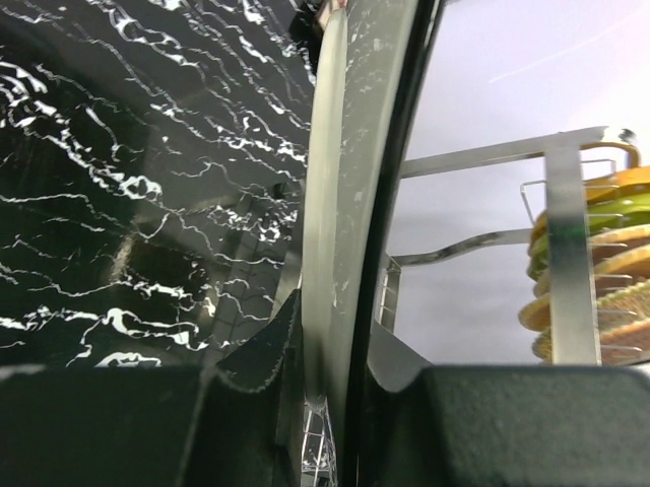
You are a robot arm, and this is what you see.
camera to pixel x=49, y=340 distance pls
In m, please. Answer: 0.315 metres.
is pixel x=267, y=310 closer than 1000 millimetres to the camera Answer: Yes.
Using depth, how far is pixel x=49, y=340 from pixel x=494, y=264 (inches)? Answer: 25.0 inches.
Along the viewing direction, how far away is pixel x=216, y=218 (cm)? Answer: 47.1 centimetres.
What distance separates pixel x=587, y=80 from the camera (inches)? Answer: 26.5 inches.
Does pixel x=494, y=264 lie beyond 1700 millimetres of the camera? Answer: No.
